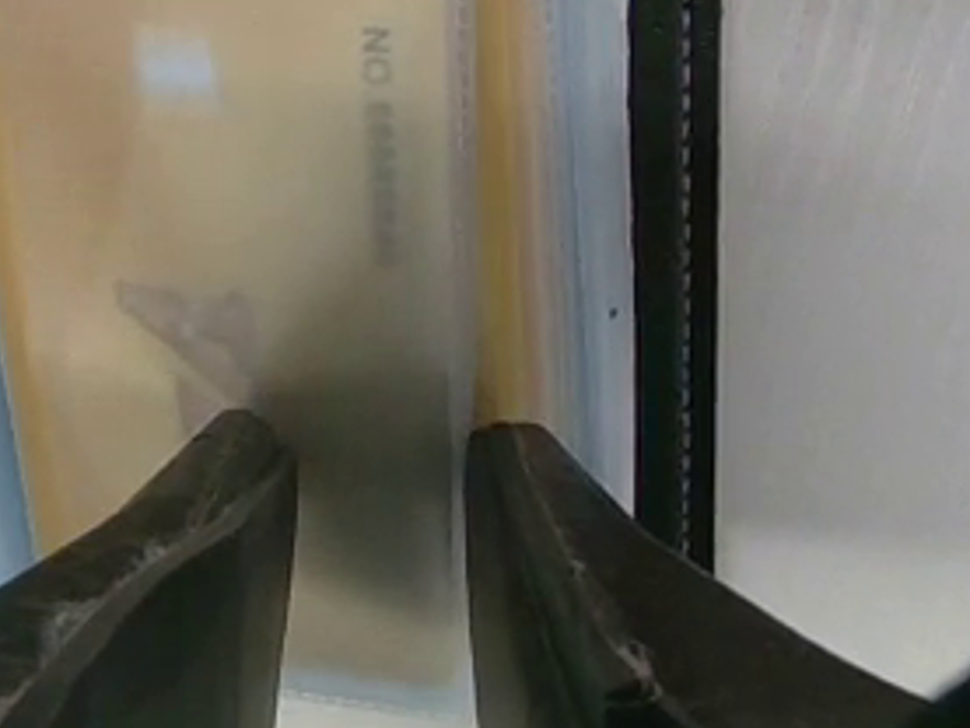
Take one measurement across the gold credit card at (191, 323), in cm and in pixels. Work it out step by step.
Actual size ≈ 5.4 cm
Opposite edges: (0, 335), (469, 306)
Size in the image = √((469 − 0)² + (335 − 306)²) = 470 px
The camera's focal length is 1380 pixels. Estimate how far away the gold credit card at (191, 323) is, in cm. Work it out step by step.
Distance = focal length × actual size / size in the image = 1380 × 5.4 / 470 = 15.9 cm
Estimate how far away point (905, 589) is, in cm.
17.5
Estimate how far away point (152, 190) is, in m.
0.148
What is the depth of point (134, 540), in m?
0.103
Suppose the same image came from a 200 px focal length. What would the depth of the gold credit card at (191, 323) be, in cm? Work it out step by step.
Distance = focal length × actual size / size in the image = 200 × 5.4 / 470 = 2.3 cm
